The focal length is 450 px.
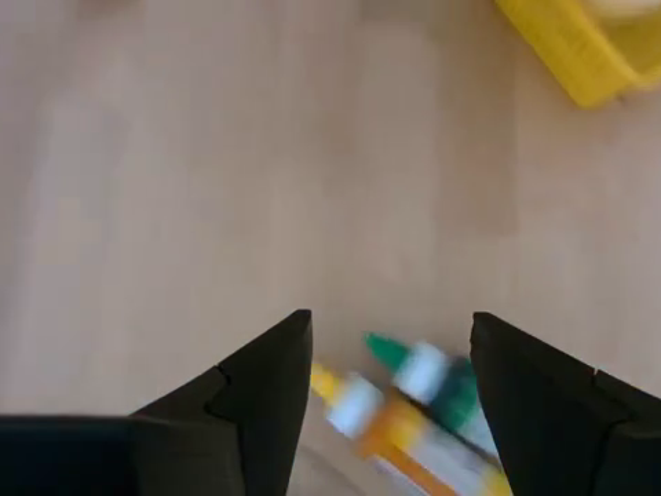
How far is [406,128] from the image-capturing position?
26.4 centimetres

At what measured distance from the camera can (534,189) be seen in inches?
9.92

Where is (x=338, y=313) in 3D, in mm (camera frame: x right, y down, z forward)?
(4, 36, 247)

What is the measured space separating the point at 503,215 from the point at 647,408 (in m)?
0.203

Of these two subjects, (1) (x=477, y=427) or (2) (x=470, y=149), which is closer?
(1) (x=477, y=427)

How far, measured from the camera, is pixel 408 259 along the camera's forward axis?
250mm

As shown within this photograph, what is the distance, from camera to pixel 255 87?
275 millimetres

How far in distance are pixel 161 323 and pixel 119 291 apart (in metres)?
0.032

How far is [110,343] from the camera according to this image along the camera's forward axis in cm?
25.2

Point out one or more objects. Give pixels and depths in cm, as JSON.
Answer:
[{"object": "orange bottle", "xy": [378, 422], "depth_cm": 20.6}, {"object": "green bottle", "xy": [434, 383], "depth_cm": 20.9}]

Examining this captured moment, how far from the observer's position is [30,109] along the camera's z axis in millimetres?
282

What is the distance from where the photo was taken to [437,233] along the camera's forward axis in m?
0.251

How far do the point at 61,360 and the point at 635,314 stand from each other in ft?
1.047

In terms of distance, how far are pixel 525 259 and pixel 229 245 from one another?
168mm

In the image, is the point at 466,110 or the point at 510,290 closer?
the point at 510,290

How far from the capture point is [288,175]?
26.3 cm

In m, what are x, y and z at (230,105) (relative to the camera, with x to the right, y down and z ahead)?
(-0.060, -0.087, 0.274)
